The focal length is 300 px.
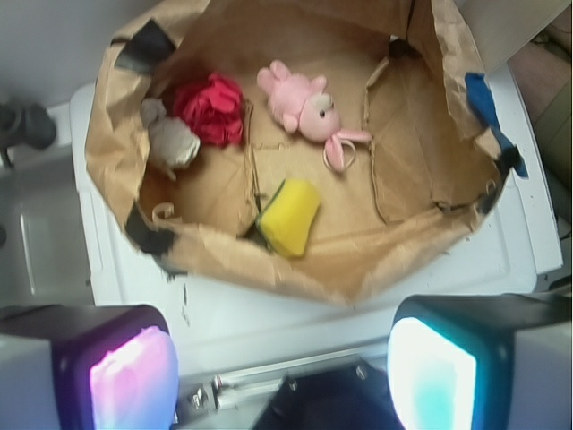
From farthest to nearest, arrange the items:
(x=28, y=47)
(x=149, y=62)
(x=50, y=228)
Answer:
(x=50, y=228) → (x=28, y=47) → (x=149, y=62)

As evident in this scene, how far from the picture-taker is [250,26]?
247 mm

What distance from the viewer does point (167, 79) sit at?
0.847ft

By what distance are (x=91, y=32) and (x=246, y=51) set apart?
0.447ft

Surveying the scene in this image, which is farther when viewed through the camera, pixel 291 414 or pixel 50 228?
pixel 50 228

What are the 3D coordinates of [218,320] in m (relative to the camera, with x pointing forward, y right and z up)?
(0.270, -0.050, -0.093)

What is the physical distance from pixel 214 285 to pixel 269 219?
0.09 m

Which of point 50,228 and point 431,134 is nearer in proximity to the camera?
point 431,134

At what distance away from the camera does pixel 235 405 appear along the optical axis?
266mm

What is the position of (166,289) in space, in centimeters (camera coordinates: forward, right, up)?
(27.5, -10.0, -6.6)

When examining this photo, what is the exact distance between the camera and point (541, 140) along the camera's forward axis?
1.399 ft

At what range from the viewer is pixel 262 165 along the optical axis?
274 mm

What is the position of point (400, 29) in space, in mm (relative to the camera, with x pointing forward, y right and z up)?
(215, 98, 146)

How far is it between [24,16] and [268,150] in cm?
22.8

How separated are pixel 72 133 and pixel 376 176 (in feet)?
1.01

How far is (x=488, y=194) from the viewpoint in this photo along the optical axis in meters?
0.14

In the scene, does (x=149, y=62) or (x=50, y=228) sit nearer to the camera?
(x=149, y=62)

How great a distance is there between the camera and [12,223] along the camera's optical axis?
345mm

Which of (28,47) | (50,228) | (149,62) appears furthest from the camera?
(50,228)

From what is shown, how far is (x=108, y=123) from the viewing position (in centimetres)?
17.6

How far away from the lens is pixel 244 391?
26.6 cm

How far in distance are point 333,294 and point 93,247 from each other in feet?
0.81

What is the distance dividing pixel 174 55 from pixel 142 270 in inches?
7.56
